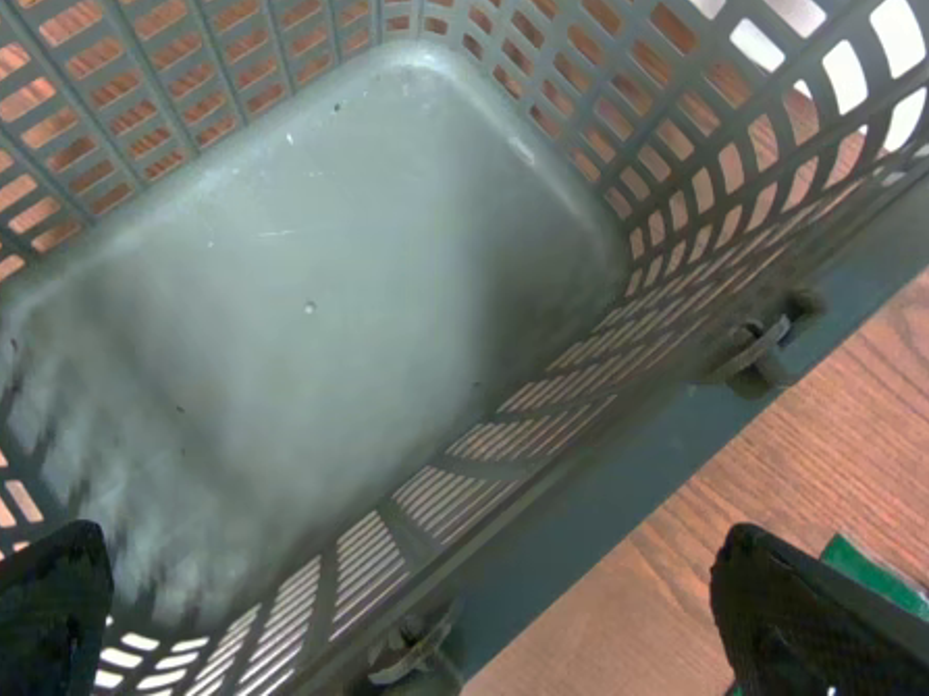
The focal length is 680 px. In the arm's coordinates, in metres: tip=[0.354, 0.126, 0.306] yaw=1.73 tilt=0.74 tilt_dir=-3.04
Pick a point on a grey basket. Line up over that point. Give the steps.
Grey basket: pixel (319, 304)
Going straight down, the gripper lands at: (371, 531)
Offset right in the picture: about -0.034 m
Offset up in the picture: about 0.129 m
Picture right, in the arm's axes = (cos(yaw), sin(yaw)) = (cos(1.73), sin(1.73)) = (-0.159, 0.987)
Picture up, in the arm's axes = (-sin(yaw), cos(yaw)) = (-0.987, -0.159)
Move = offset right * picture right + offset up * picture up = -0.034 * (-0.159, 0.987) + 0.129 * (-0.987, -0.159) = (-0.122, -0.054) m
Target = tip + move = (0.354, 0.126) + (-0.122, -0.054) = (0.232, 0.072) m
Length of the move = sqrt((-0.122)^2 + (-0.054)^2) = 0.133 m
Lined up already (within 0.02 m)? 0.133 >= 0.02, so no
